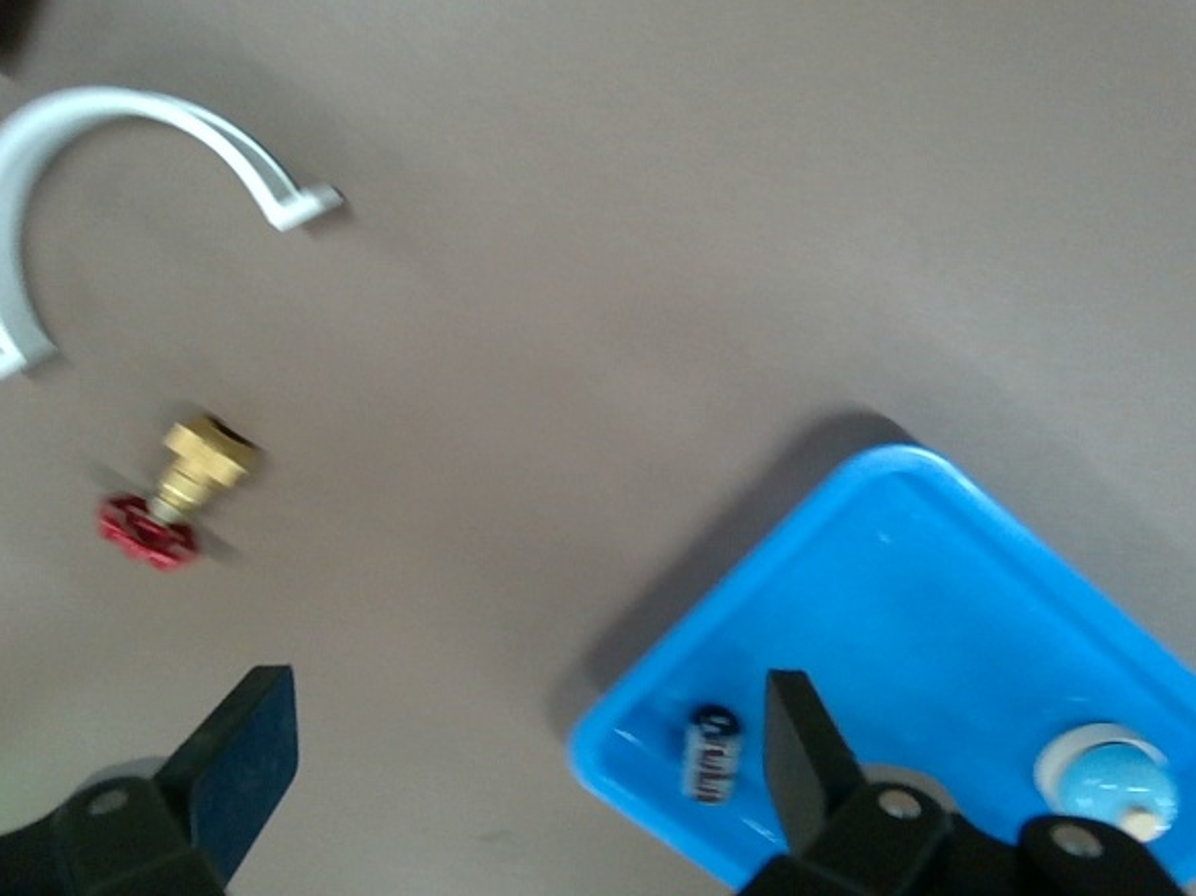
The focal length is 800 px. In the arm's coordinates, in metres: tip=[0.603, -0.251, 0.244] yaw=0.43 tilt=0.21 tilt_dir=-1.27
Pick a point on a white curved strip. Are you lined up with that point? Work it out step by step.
White curved strip: at (19, 151)
Where the gripper would land: (571, 391)
Offset right in the image: about -0.249 m
Offset up in the image: about 0.122 m
Image right, in the arm's axes = (cos(yaw), sin(yaw)) = (cos(0.43), sin(0.43)) = (0.909, 0.417)
Image up, in the arm's axes = (-sin(yaw), cos(yaw)) = (-0.417, 0.909)
Move = offset right * image right + offset up * image up = -0.249 * (0.909, 0.417) + 0.122 * (-0.417, 0.909) = (-0.277, 0.007) m
Goal = tip + move = (0.603, -0.251) + (-0.277, 0.007) = (0.326, -0.244) m
Distance to move = sqrt((-0.277)^2 + 0.007^2) = 0.277 m
Lined up (within 0.02 m)? 0.277 >= 0.02, so no
